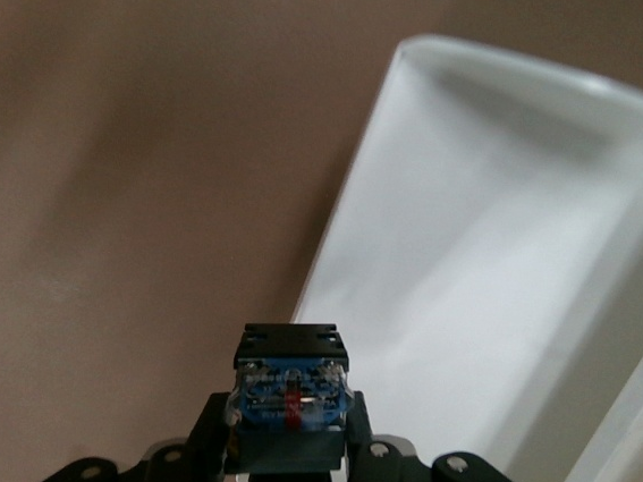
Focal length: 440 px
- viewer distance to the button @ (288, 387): 5in
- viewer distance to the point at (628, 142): 9in
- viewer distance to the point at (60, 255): 14in
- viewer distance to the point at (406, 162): 9in
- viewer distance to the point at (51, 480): 4in
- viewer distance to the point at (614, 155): 9in
